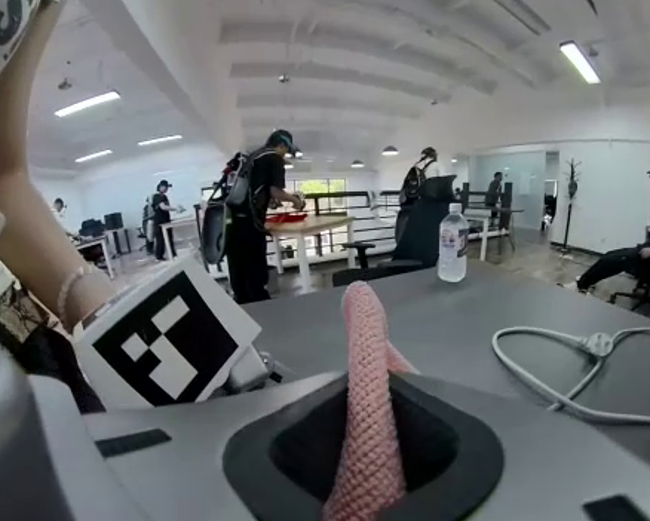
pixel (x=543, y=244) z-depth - 3.53 m
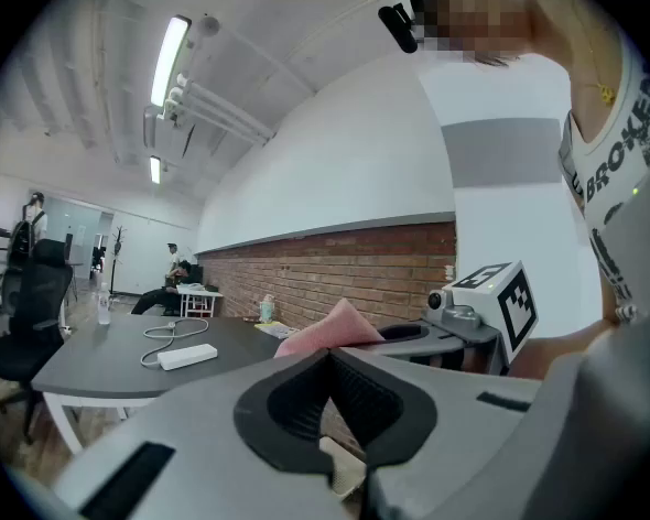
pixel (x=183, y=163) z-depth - 2.79 m
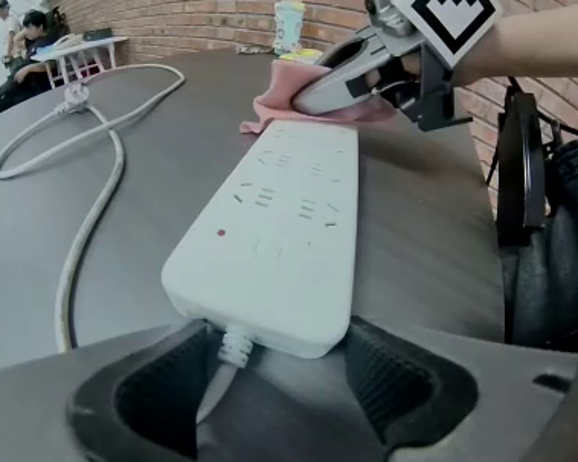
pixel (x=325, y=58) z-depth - 0.20 m
